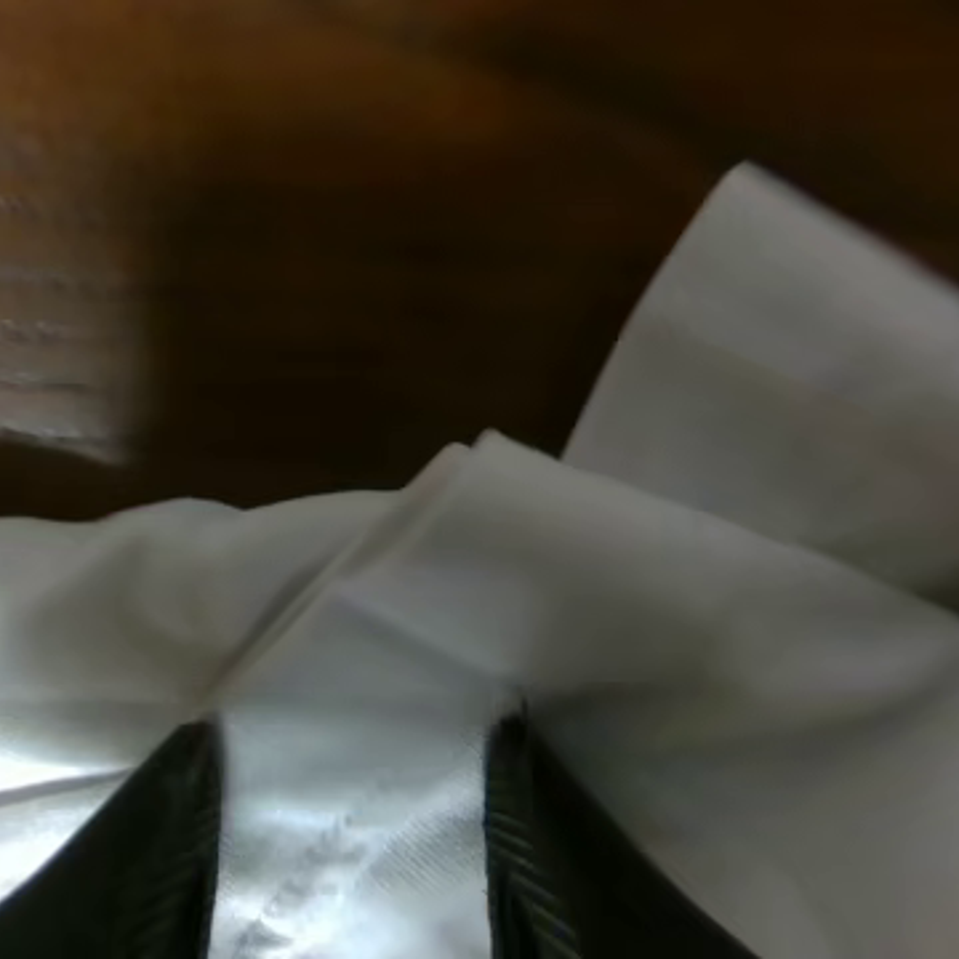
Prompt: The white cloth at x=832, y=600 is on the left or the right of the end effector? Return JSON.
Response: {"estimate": "right"}

